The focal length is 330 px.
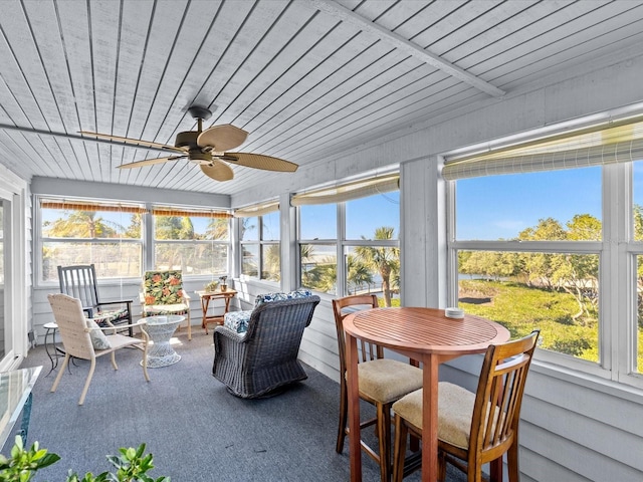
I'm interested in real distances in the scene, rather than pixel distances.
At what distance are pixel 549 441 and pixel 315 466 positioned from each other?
1405 mm

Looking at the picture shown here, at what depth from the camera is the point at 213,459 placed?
219 centimetres

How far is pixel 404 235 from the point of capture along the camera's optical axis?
282 centimetres

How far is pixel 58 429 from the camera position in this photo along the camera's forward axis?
2.53 m

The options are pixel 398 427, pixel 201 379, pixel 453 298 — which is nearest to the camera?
pixel 398 427

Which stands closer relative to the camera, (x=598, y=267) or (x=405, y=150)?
(x=598, y=267)

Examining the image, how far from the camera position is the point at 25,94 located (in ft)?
6.85

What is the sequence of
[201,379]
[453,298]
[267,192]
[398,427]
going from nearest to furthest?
[398,427]
[453,298]
[201,379]
[267,192]

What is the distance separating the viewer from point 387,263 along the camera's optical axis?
3.22 meters

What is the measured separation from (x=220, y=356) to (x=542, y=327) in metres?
2.85

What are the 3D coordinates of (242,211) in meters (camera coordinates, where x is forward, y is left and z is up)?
(5.86, 1.42, 0.53)

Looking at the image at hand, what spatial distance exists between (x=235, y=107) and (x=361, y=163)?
1.38m

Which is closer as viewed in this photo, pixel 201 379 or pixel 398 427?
pixel 398 427

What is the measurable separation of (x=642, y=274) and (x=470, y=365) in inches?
43.0

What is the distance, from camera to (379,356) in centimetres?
239

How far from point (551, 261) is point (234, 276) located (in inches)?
213

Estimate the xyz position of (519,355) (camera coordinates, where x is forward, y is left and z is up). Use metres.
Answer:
(1.46, -0.89, -0.51)

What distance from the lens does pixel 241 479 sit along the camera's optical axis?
2.01 metres

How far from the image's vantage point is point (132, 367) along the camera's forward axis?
388 centimetres

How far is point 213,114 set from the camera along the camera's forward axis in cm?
246

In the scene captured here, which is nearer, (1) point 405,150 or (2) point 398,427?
(2) point 398,427

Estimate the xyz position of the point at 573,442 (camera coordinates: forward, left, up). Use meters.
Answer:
(1.77, -1.37, -1.09)

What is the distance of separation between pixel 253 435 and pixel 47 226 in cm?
471
